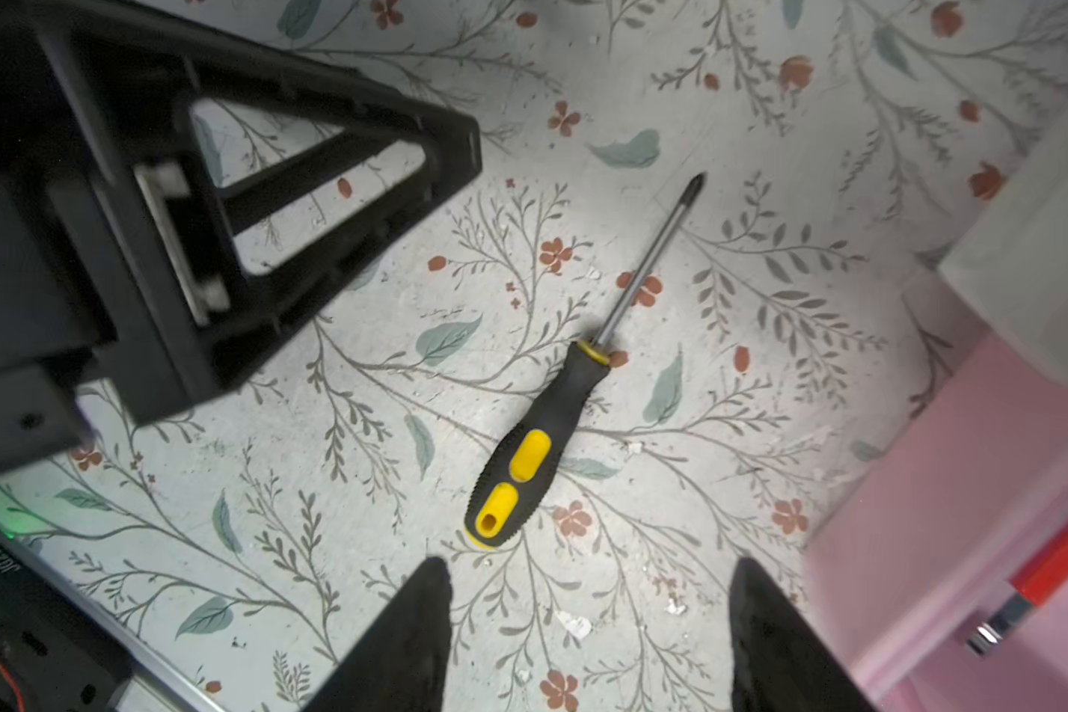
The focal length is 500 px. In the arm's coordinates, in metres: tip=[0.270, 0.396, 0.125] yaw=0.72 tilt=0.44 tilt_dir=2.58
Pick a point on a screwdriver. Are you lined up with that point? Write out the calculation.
Screwdriver: pixel (521, 468)
Spot straight below the gripper: (624, 419)
Error right in the picture ≈ -0.037 m
Error up in the picture ≈ -0.012 m
Picture right, in the arm's axes = (cos(yaw), sin(yaw)) = (cos(0.72), sin(0.72)) = (0.752, 0.659)
Picture up, in the arm's axes = (-sin(yaw), cos(yaw)) = (-0.659, 0.752)
Move = error right × picture right + error up × picture up = -0.037 × (0.752, 0.659) + (-0.012) × (-0.659, 0.752) = (-0.020, -0.033) m
New position = tip + move = (0.270, 0.396) + (-0.020, -0.033) = (0.250, 0.363) m
Distance to move = √((-0.020)² + (-0.033)²) = 0.039 m
Lined up (within 0.02 m)? 0.039 ≥ 0.02, so no
